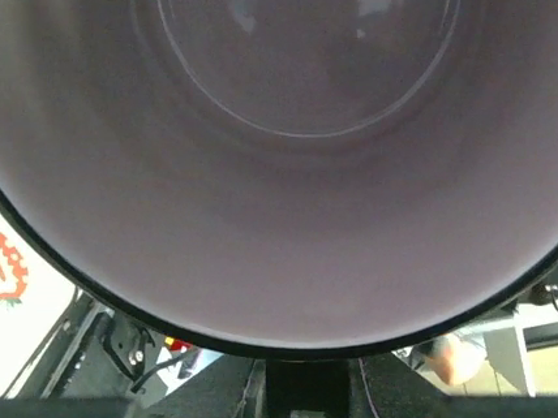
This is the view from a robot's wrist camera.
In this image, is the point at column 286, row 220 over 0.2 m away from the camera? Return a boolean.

false

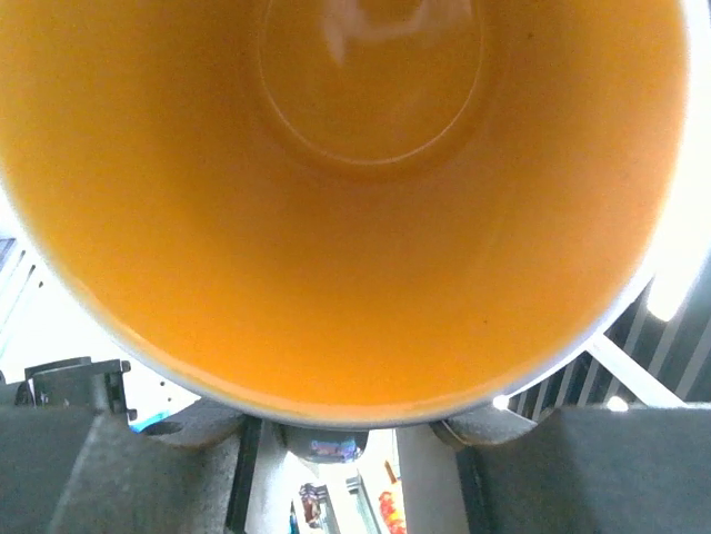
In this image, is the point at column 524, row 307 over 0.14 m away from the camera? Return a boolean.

false

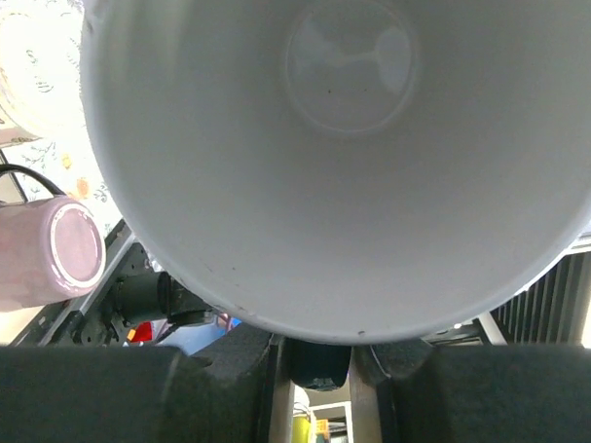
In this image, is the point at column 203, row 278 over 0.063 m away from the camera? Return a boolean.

true

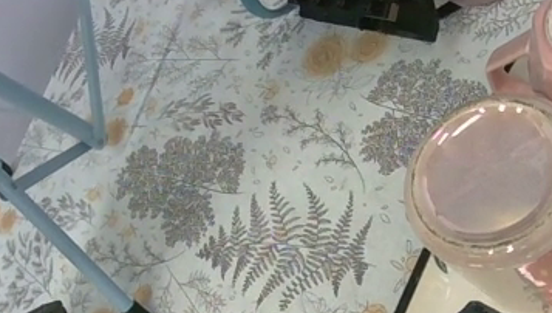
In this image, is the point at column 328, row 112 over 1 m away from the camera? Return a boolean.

false

